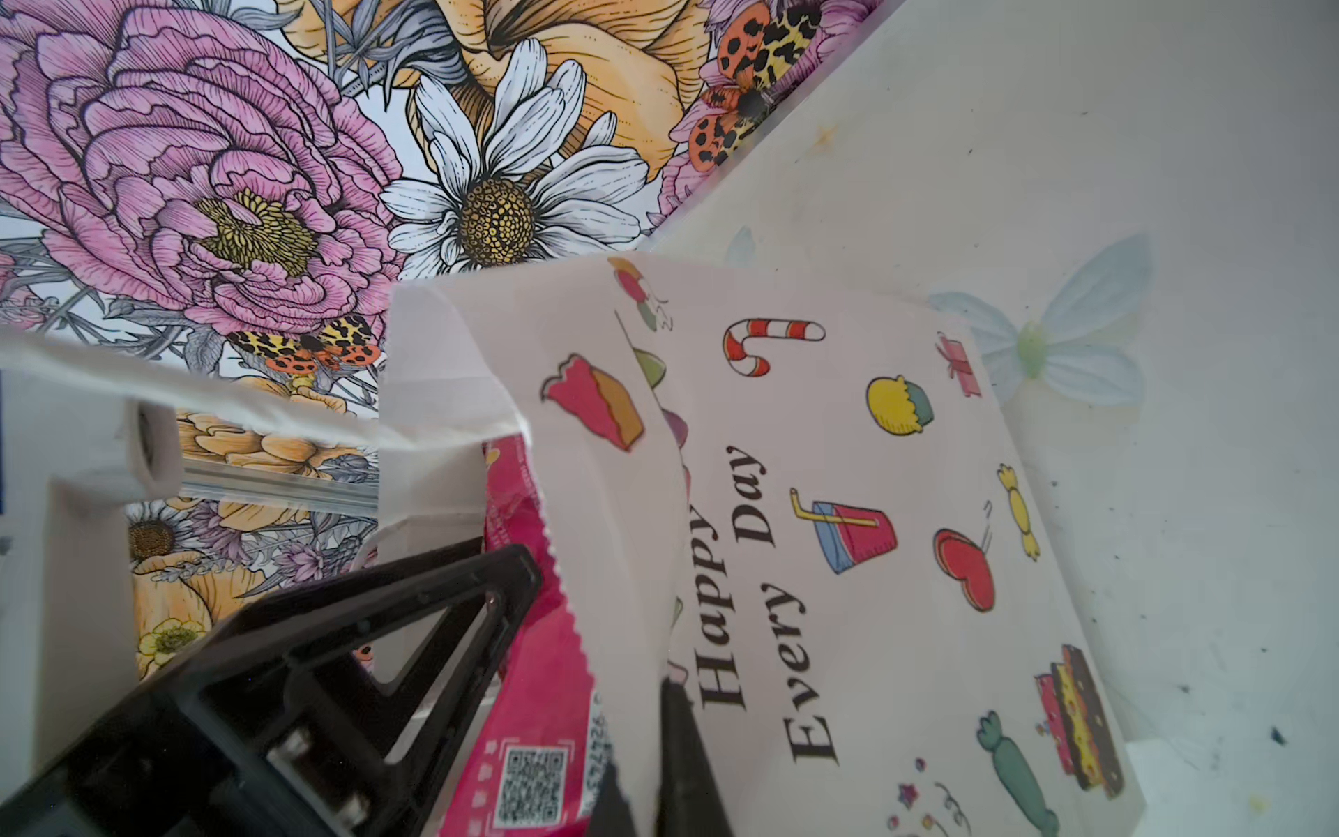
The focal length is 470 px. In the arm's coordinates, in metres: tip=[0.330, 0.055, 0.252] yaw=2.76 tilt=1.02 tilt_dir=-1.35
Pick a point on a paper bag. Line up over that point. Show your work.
Paper bag: at (797, 538)
Where the gripper would land: (715, 696)
Gap right in the image ≈ 0.007 m
Gap up in the image ≈ 0.036 m
Image right, in the arm's axes = (cos(yaw), sin(yaw)) = (cos(2.76), sin(2.76)) = (-0.928, 0.372)
Image up, in the arm's axes = (-sin(yaw), cos(yaw)) = (-0.372, -0.928)
Move = gap right × image right + gap up × image up = 0.007 × (-0.928, 0.372) + 0.036 × (-0.372, -0.928) = (-0.020, -0.031) m
Target = tip + move = (0.330, 0.055) + (-0.020, -0.031) = (0.310, 0.024) m
Distance to move = √((-0.020)² + (-0.031)²) = 0.037 m
Lined up to begin with (within 0.02 m)? 0.037 ≥ 0.02, so no
